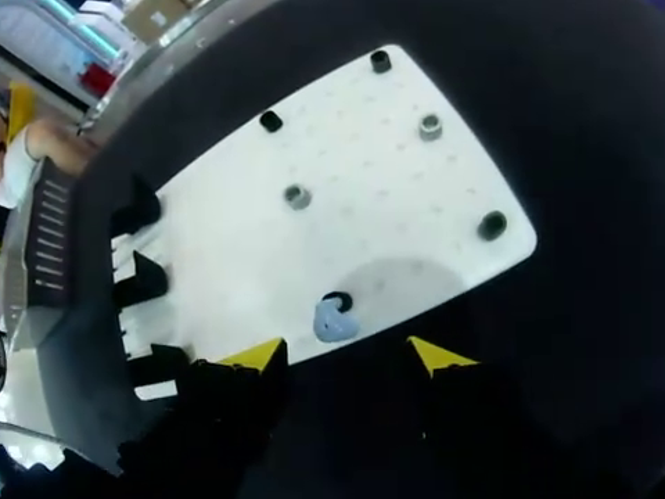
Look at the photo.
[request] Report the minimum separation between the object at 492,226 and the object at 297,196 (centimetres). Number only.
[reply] 9
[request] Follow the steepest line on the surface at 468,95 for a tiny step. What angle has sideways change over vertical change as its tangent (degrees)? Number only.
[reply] 90
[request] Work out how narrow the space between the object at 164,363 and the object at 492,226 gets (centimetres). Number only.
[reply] 18
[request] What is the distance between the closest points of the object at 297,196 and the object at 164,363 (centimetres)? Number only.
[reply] 11
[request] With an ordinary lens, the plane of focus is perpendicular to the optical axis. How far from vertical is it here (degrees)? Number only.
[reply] 67
